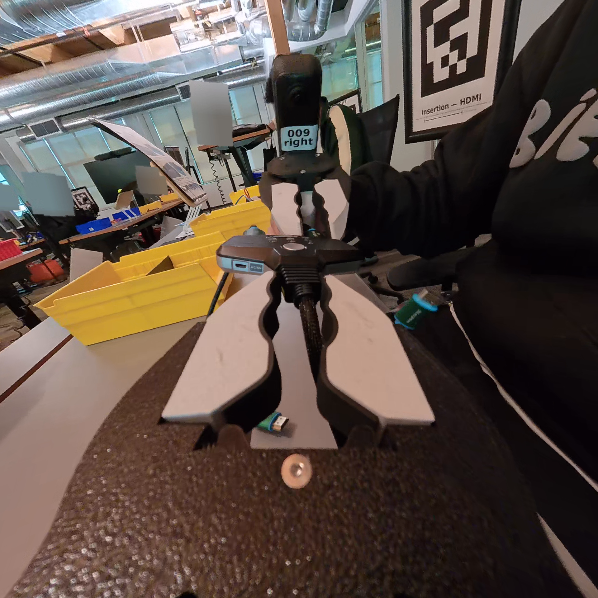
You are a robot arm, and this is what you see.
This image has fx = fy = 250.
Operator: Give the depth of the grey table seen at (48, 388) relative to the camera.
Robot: About 38.2 cm
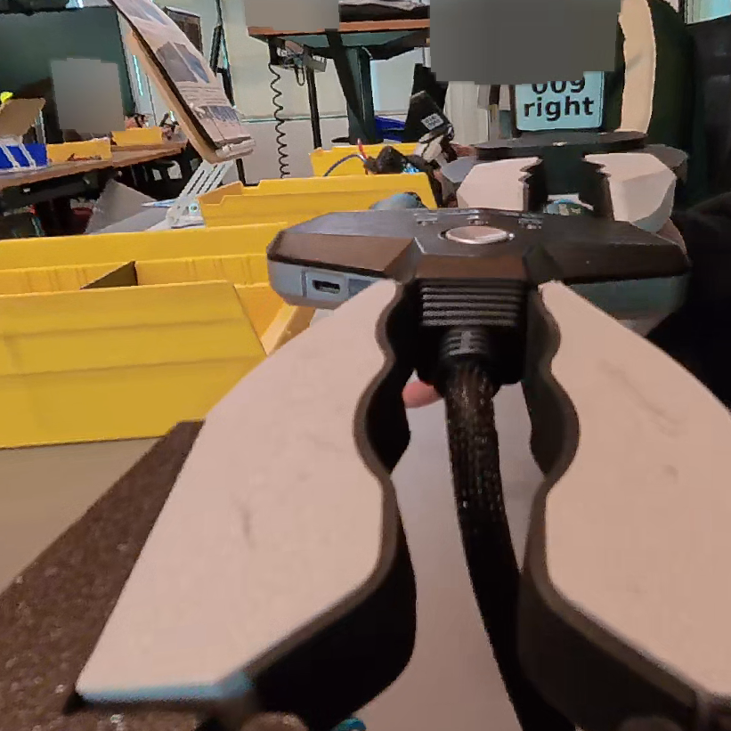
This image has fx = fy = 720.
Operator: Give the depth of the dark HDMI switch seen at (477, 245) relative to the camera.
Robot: About 15.2 cm
